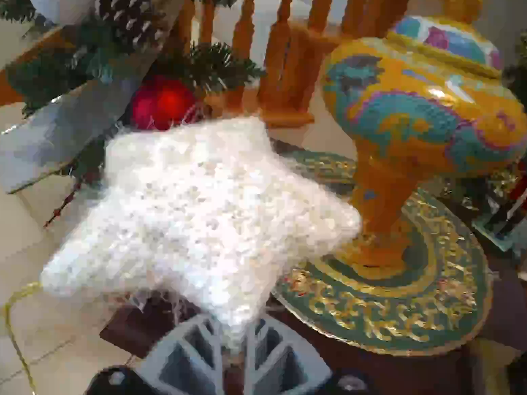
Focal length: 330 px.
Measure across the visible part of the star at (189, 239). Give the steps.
Actual size: about 8.4 cm
Edge pixels: (104, 159), (263, 309)
Apparent size = sqrt((263 - 104)^2 + (309 - 159)^2) = 219 px
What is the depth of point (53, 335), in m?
0.874
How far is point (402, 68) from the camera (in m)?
0.174
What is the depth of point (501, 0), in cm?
62.7
